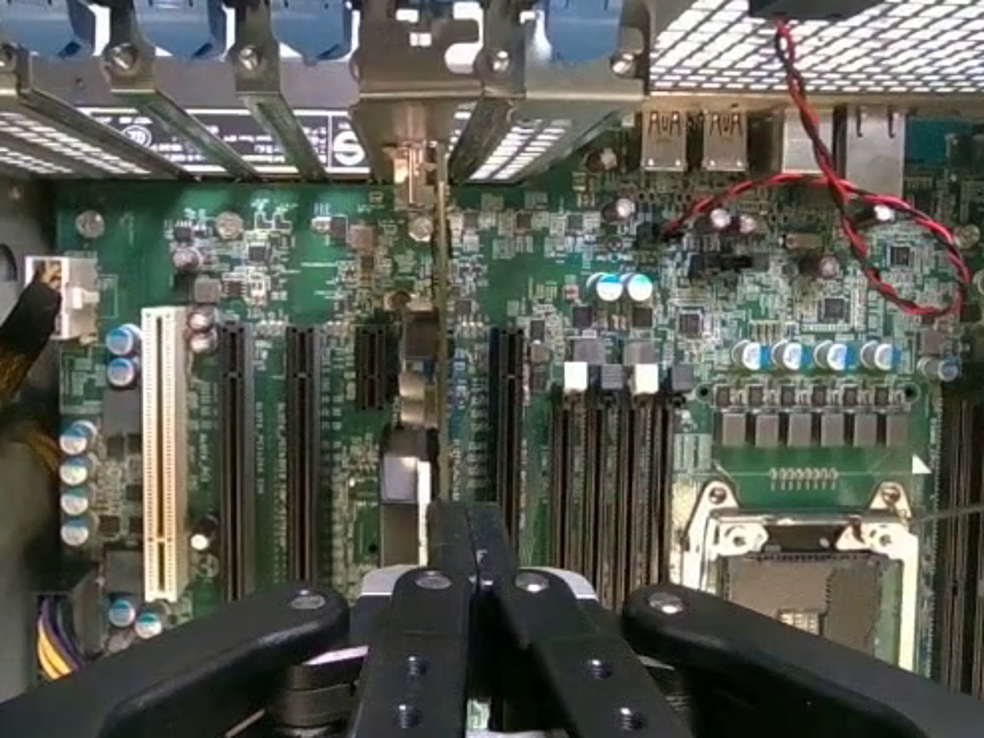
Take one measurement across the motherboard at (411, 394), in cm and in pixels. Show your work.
Real size ≈ 27.5 cm
Edge pixels: (62, 394), (945, 394)
Size in pixels = 945 − 62 = 883 px
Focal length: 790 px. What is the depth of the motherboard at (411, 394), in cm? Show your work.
Distance = focal length × real size / size in pixels = 790 × 27.5 / 883 = 24.6 cm
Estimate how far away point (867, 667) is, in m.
0.089
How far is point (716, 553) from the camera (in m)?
0.243
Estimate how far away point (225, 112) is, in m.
0.149
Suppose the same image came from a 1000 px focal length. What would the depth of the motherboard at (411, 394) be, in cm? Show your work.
Distance = focal length × real size / size in pixels = 1000 × 27.5 / 883 = 31.1 cm
